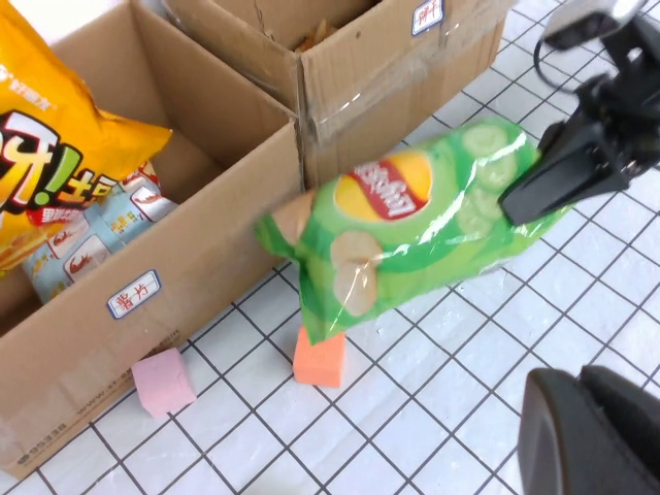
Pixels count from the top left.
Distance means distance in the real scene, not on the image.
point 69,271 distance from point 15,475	15.3 cm
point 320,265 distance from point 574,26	22.1 cm
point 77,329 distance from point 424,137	39.2 cm
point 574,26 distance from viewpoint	39.4 cm
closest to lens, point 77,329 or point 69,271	point 77,329
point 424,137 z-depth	64.0 cm
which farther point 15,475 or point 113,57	point 113,57
